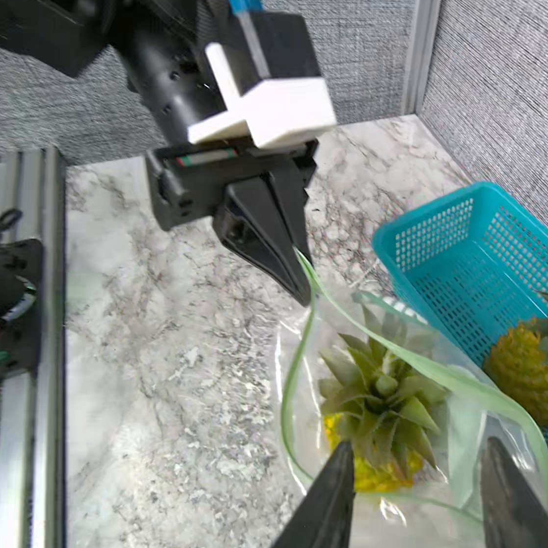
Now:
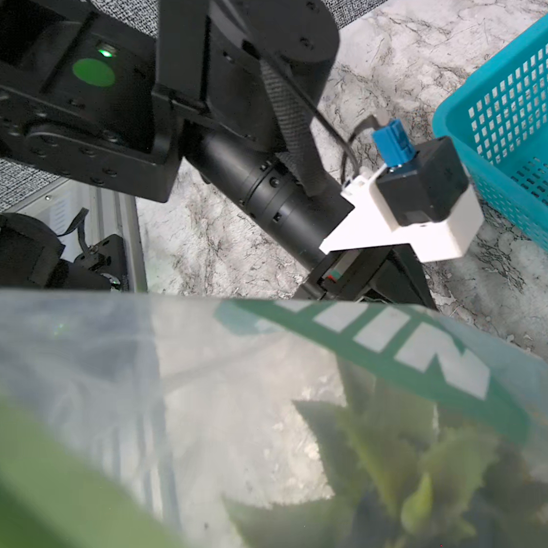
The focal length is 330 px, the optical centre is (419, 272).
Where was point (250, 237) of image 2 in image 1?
[193, 277]
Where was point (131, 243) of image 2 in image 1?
[52, 251]
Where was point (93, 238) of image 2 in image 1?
[6, 237]
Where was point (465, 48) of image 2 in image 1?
[398, 181]
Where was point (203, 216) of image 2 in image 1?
[146, 246]
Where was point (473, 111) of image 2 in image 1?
[399, 236]
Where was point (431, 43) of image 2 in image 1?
[375, 168]
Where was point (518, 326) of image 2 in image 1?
hidden
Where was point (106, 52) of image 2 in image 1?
moved
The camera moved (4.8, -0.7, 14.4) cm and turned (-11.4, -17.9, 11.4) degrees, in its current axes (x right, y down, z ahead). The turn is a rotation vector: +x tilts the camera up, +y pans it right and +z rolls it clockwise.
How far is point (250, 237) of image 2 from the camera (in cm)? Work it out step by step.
Match in image 1: (193, 277)
Lens distortion: small
Corrected for the turn = (193, 277) rotated by (11.4, 17.9, -11.4) degrees = (319, 244)
Disparity in x = 319 - 250 = 69 px
Pixels from centre = 319 - 419 = -100 px
Depth = (focal length * move right - pixels from centre * move ahead) / disparity = (330 * 4.8 - (-100) * 14.4) / 69 = (1584 - (-1440)) / 69 = 3024 / 69 = 43.8 cm
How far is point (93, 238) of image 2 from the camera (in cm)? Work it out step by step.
Match in image 1: (6, 237)
Lens distortion: small
Corrected for the turn = (6, 237) rotated by (11.4, 17.9, -11.4) degrees = (192, 241)
Disparity in x = 192 - 93 = 99 px
Pixels from centre = 192 - 419 = -227 px
Depth = (focal length * move right - pixels from centre * move ahead) / disparity = (330 * 4.8 - (-227) * 14.4) / 99 = (1584 - (-3268.8)) / 99 = 4852.8 / 99 = 49.0 cm
